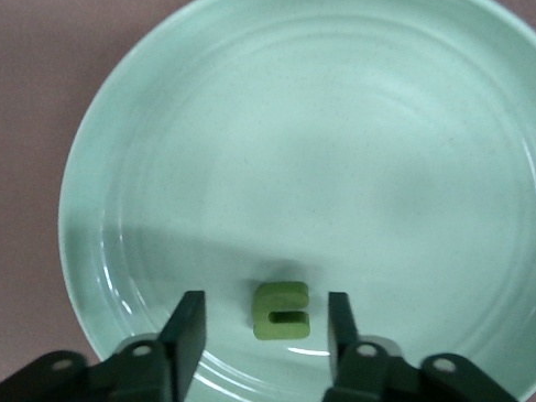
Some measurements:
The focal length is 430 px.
How far does the TCP still need to travel forward to reach the level of the small chunky green toy letter at (x=280, y=311)? Answer in m.
roughly 0.011 m

The small chunky green toy letter at (x=280, y=311) sideways from the fingers: how far? Answer in m.
0.005 m to the right

In the eye-in-hand camera, how far vertically is the small chunky green toy letter at (x=280, y=311) from the gripper's approach line? Answer in m.
0.003 m up

